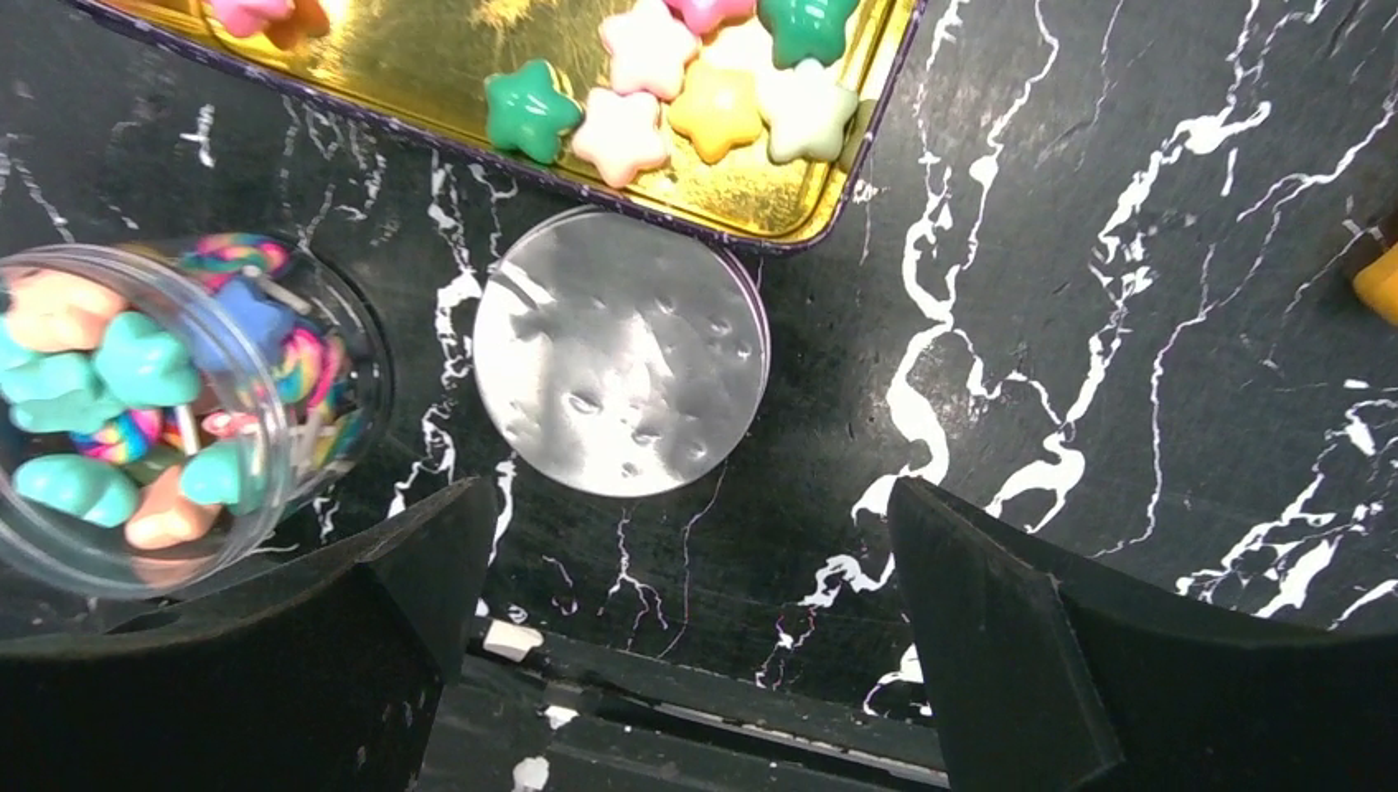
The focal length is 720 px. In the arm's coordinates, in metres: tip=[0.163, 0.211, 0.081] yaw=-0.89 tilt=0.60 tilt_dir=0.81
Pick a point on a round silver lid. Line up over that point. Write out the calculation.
Round silver lid: at (619, 342)
Spot straight below the gripper: (708, 417)
Gap right in the image ≈ -0.025 m
Gap up in the image ≈ 0.022 m
Image right, in the arm's axes = (cos(yaw), sin(yaw)) = (cos(-0.89), sin(-0.89)) = (0.629, -0.777)
Image up, in the arm's axes = (-sin(yaw), cos(yaw)) = (0.777, 0.629)
Move = gap right * image right + gap up * image up = -0.025 * (0.629, -0.777) + 0.022 * (0.777, 0.629) = (0.001, 0.033) m
Target = tip + move = (0.163, 0.211) + (0.001, 0.033) = (0.164, 0.244) m
Length of the move = sqrt(0.001^2 + 0.033^2) = 0.033 m
Lined up before moving (within 0.02 m)? 0.033 >= 0.02, so no
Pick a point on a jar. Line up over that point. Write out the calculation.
Jar: at (197, 388)
Spot straight below the gripper: (708, 417)
Gap right in the image ≈ -0.122 m
Gap up in the image ≈ 0.016 m
Image right, in the arm's axes = (cos(yaw), sin(yaw)) = (cos(-0.89), sin(-0.89)) = (0.629, -0.777)
Image up, in the arm's axes = (-sin(yaw), cos(yaw)) = (0.777, 0.629)
Move = gap right * image right + gap up * image up = -0.122 * (0.629, -0.777) + 0.016 * (0.777, 0.629) = (-0.064, 0.105) m
Target = tip + move = (0.163, 0.211) + (-0.064, 0.105) = (0.099, 0.316) m
Length of the move = sqrt((-0.064)^2 + 0.105^2) = 0.123 m
Lined up before moving (within 0.02 m)? 0.123 >= 0.02, so no
